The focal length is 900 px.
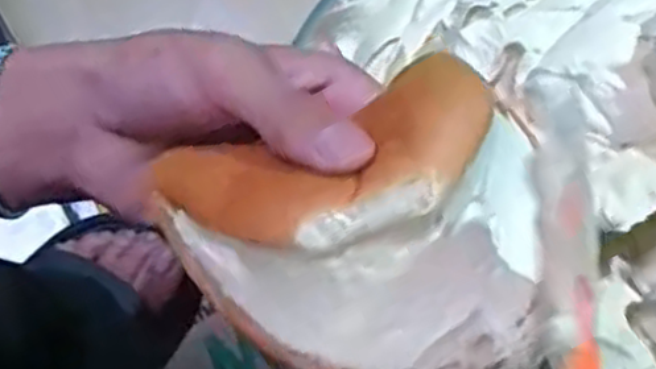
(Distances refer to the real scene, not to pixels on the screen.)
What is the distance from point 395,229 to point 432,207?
1.1 cm

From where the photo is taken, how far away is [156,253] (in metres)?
0.603

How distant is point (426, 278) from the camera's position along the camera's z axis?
0.802 ft

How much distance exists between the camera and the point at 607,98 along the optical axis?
1.241 ft

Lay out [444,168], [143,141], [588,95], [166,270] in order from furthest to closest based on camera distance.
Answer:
[166,270] → [588,95] → [143,141] → [444,168]

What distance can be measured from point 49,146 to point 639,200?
0.758ft

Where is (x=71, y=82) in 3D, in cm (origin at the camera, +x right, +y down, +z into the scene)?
(-8.9, -3.6, 31.5)

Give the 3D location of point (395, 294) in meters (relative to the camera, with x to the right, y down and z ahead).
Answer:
(0.018, 0.030, 0.243)

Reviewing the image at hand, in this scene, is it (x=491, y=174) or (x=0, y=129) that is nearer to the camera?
(x=491, y=174)

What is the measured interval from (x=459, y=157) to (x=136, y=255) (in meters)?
0.396

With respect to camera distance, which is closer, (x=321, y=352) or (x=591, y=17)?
(x=321, y=352)

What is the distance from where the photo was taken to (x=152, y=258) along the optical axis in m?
0.602

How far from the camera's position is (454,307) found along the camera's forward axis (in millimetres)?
247

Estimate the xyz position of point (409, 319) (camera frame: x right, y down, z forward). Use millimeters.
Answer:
(22, 37, 244)

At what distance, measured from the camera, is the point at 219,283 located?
0.266 metres

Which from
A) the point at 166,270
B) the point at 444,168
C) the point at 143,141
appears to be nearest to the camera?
the point at 444,168

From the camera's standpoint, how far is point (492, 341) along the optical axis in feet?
0.817

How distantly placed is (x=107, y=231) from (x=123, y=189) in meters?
0.318

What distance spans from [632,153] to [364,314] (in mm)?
187

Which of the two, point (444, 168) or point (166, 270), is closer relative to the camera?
point (444, 168)

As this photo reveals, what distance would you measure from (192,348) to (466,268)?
16.02 inches

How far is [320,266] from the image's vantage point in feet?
0.797

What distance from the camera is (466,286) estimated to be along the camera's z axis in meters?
0.248
